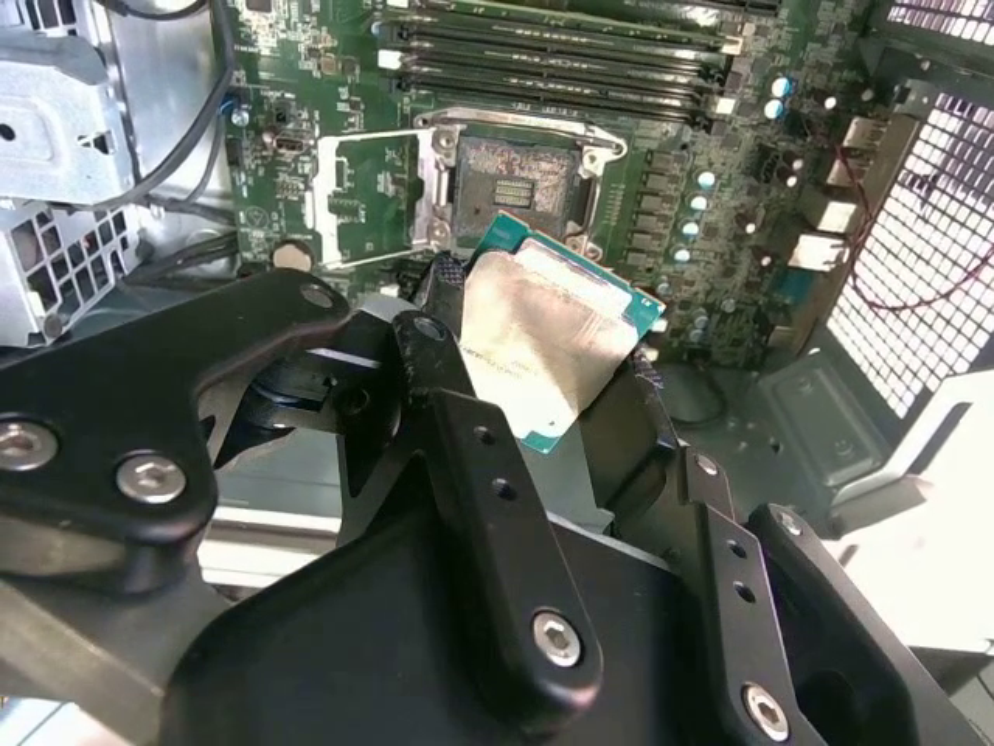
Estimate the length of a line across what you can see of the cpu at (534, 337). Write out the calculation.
Physical size ≈ 4.0 cm
Opposite edges: (465, 295), (607, 382)
Apparent size = √((607 - 465)² + (382 - 295)²) = 167 px
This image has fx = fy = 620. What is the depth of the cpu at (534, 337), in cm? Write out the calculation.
Distance from the camera = focal length · physical size / apparent size = 620 · 4.0 / 167 = 14.9 cm
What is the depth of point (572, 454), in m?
0.299
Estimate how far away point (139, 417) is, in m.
0.067
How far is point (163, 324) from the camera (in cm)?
8.2
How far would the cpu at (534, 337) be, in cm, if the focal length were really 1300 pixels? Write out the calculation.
Distance from the camera = focal length · physical size / apparent size = 1300 · 4.0 / 167 = 31.1 cm
